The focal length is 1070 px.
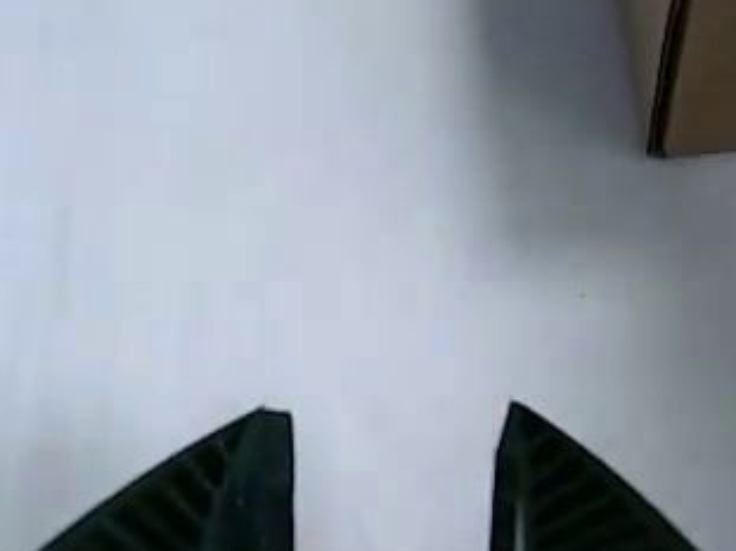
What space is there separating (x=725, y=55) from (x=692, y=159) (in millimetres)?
32

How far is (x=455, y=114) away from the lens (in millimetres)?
227

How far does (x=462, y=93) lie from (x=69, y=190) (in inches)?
3.44

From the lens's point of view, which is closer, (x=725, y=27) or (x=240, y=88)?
(x=725, y=27)

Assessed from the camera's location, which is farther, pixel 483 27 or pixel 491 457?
pixel 483 27

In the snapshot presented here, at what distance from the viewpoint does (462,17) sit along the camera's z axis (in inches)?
9.43

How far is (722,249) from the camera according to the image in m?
0.204

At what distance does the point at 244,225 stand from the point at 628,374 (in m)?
0.082

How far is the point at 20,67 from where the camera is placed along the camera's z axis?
0.822 ft

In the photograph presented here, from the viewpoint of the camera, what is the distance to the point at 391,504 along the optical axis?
188 mm

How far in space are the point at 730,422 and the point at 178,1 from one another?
0.158 metres

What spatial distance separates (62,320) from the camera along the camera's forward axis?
0.214 meters

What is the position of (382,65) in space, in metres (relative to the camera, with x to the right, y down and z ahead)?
(0.003, -0.047, 0.237)

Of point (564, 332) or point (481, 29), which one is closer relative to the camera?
point (564, 332)

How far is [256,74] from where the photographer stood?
24.0 centimetres

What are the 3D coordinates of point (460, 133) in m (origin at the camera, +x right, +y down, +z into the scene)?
(0.019, -0.030, 0.225)

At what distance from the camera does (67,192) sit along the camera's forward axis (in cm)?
23.0

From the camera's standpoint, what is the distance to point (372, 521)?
0.614ft

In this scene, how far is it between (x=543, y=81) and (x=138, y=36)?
95 millimetres

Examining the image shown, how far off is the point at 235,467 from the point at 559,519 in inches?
1.45

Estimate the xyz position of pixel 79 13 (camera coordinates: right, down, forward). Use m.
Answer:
(-0.070, -0.064, 0.259)
